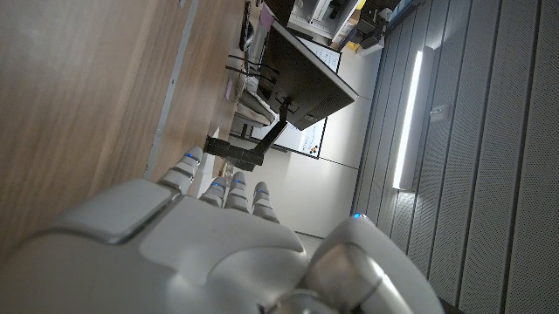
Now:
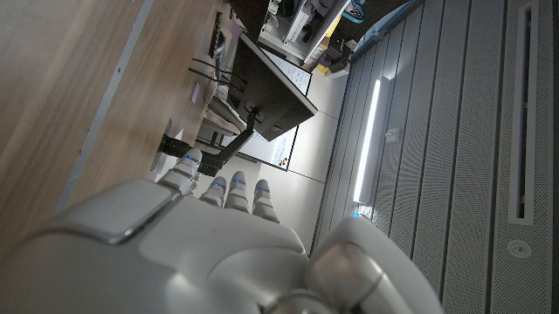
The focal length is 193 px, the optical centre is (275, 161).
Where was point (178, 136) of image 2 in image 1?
[216, 134]
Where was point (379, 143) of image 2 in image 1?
[422, 123]
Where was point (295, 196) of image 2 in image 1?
[326, 184]
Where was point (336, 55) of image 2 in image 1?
[368, 28]
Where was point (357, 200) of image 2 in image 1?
[397, 186]
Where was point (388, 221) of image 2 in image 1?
[434, 210]
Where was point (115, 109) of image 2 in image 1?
[171, 120]
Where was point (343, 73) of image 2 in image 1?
[377, 48]
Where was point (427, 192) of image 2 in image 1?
[485, 176]
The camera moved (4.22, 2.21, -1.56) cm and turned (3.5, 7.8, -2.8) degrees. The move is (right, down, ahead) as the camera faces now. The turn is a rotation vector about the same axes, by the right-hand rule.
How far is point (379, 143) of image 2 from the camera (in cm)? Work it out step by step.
In image 1: (422, 123)
Lens distortion: small
Without the rotation = (422, 123) rotated by (-3.5, -7.8, 2.8) degrees = (384, 144)
Disparity in x = 384 - 379 = 5 px, too small to triangulate
Estimated depth ≈ 190.0 cm
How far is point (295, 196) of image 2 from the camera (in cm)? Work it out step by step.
In image 1: (326, 184)
Lens distortion: small
Without the rotation = (326, 184) rotated by (-3.5, -7.8, 2.8) degrees = (298, 197)
Disparity in x = 298 - 295 = 3 px, too small to triangulate
Estimated depth ≈ 245.9 cm
